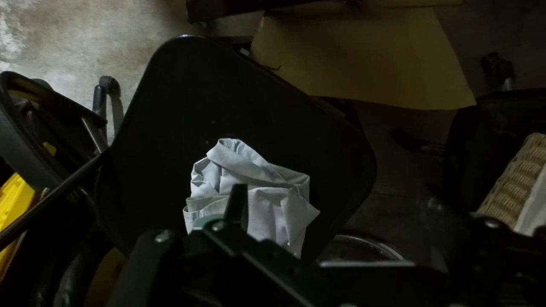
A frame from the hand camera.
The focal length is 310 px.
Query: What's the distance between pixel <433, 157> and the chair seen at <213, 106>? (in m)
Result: Approximately 0.943 m.
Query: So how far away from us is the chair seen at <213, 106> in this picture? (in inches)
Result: Estimated at 18.7 in.
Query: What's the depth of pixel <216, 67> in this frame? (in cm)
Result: 45.9 cm, roughly.
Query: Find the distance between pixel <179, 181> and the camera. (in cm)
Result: About 52.2 cm.
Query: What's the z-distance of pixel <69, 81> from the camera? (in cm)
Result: Approximately 126.1 cm.
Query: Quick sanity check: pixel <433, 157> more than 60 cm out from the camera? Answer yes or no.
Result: yes
